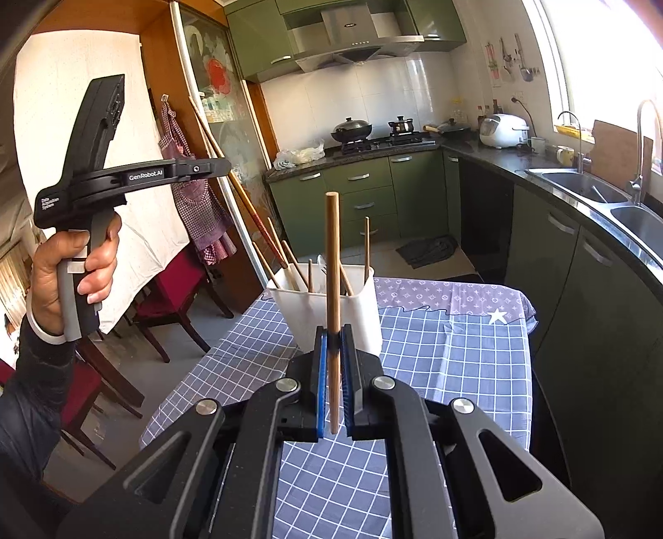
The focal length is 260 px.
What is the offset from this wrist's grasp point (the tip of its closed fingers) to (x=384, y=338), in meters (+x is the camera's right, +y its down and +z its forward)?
(0.093, 0.074, 0.294)

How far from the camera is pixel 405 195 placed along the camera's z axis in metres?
1.741

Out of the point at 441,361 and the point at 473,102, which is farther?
the point at 473,102

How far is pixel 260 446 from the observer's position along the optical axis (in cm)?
4.8

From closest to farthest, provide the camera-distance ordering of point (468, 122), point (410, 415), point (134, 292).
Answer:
point (410, 415) → point (134, 292) → point (468, 122)

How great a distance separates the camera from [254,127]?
1670 mm

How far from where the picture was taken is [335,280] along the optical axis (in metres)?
0.126

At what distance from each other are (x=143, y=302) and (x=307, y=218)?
1.334 metres

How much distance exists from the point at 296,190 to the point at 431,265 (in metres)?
1.108

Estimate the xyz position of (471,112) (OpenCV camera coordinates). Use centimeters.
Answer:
(115.8, -131.0, 153.2)

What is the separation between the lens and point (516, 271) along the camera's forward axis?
91.3cm

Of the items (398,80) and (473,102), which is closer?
(473,102)

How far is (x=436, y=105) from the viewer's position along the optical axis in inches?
68.88

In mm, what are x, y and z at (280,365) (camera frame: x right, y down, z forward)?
(-86, 163, 427)

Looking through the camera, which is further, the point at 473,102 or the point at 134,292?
the point at 473,102

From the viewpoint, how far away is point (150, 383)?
4.503ft

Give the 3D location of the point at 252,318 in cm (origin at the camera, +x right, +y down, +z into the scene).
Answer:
(-17.6, 10.2, 56.2)

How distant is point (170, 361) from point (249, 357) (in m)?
1.548

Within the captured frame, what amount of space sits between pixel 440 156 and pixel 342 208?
0.820 meters

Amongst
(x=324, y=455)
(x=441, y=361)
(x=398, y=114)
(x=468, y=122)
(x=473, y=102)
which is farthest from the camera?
(x=398, y=114)

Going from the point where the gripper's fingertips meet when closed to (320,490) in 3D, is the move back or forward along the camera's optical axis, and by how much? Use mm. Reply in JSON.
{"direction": "forward", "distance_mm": 102}

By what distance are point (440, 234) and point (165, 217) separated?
1.925m

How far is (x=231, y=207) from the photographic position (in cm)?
125.1

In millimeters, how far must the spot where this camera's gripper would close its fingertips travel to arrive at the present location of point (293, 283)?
269

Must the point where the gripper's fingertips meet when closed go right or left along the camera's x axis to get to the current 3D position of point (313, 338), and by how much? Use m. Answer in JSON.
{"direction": "left", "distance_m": 0.026}

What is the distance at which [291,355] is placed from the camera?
437 mm

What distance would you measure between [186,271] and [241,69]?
1.533m
